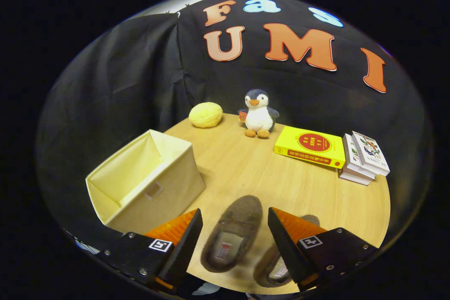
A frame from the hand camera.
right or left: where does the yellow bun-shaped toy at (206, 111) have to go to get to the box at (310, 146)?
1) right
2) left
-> 1
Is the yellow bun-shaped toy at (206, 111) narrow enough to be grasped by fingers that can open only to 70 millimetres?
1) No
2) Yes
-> 1
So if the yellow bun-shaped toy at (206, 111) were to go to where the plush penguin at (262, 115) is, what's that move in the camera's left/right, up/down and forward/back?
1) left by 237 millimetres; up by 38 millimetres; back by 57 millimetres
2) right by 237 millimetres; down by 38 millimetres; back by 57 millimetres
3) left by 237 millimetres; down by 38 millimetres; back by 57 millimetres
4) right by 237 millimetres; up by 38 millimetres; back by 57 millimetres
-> 2
